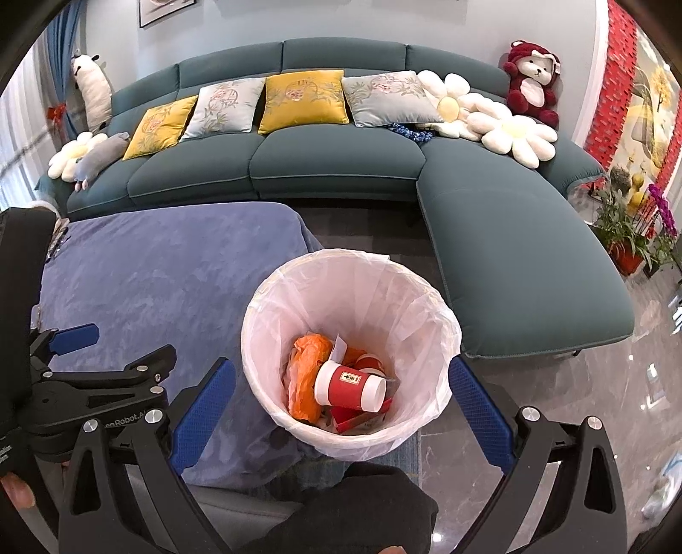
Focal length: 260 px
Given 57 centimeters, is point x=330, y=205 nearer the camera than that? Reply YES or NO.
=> NO.
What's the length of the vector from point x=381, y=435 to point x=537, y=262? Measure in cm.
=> 61.3 centimeters.
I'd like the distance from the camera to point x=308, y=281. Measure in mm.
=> 372 millimeters.
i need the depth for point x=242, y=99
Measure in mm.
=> 1035 millimeters.
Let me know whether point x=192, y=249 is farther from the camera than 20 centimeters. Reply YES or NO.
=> YES.
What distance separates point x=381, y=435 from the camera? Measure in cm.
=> 21.4 centimeters.
